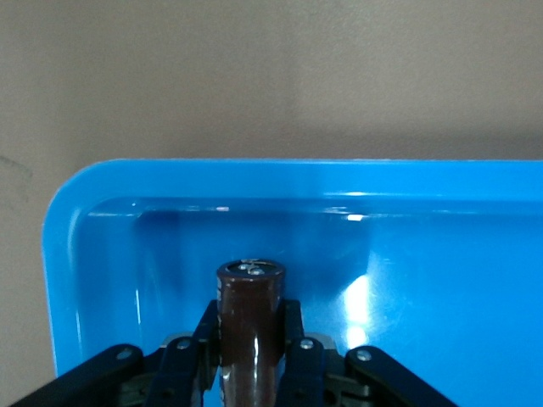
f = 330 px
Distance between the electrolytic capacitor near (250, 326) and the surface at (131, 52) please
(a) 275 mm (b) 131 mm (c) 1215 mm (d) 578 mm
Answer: b
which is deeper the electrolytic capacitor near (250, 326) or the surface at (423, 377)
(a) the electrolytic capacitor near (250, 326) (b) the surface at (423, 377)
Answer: b
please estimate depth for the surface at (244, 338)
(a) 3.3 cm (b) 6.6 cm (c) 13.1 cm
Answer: c
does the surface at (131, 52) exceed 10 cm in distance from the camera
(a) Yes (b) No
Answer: a
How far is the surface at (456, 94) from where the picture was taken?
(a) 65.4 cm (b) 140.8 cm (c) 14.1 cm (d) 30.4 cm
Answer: c
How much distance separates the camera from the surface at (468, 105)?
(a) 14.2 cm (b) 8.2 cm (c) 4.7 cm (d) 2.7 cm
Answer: a
